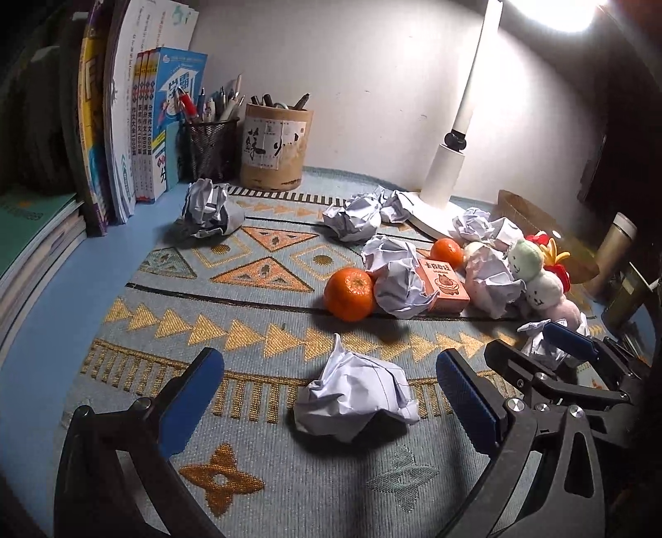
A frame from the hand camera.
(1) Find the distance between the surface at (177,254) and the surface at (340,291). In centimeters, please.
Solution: Roughly 16.1 cm.
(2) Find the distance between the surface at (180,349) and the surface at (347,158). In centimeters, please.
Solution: Roughly 38.4 cm.
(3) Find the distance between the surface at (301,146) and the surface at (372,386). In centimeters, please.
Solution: Roughly 31.7 cm.
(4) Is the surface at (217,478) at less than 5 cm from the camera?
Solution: No.
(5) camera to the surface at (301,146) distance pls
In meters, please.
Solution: Roughly 0.321 m.
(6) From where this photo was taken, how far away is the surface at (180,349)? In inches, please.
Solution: Roughly 5.7 in.
